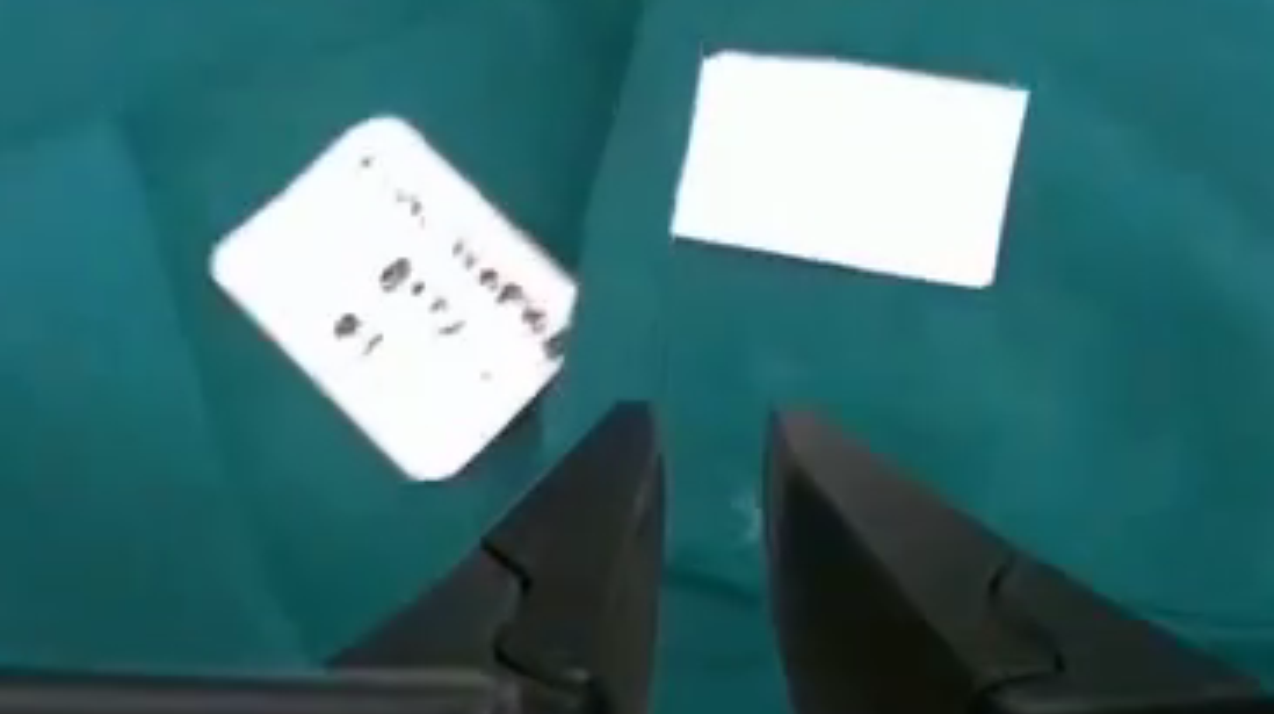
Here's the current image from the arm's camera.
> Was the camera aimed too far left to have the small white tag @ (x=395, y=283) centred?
no
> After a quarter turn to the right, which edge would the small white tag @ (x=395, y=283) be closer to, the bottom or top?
top
